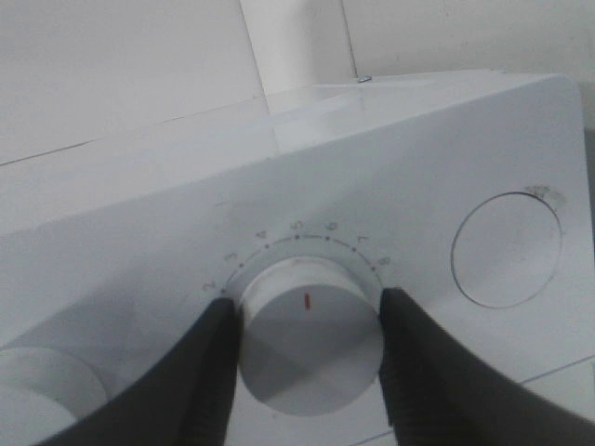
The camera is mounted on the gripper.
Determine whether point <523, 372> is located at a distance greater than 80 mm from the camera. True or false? true
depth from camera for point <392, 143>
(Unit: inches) about 4.7 in
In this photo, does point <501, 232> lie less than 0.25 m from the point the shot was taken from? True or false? true
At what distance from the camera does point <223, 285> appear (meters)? about 0.118 m
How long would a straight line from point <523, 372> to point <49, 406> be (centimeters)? about 12.8 cm
